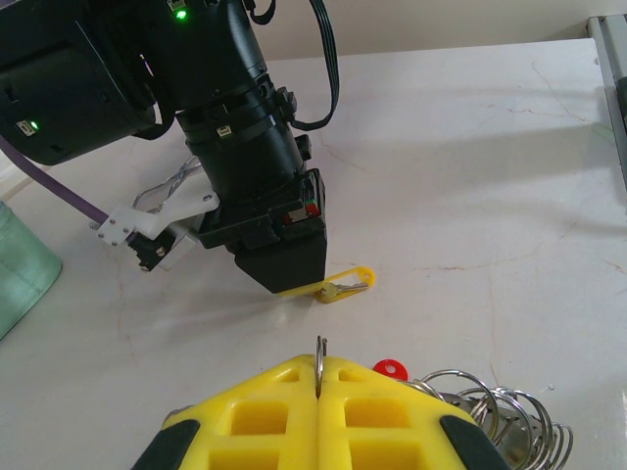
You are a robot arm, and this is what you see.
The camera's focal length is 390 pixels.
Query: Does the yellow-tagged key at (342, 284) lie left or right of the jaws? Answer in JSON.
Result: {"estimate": "right"}
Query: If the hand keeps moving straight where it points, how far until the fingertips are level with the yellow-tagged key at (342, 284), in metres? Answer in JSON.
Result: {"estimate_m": 0.179}
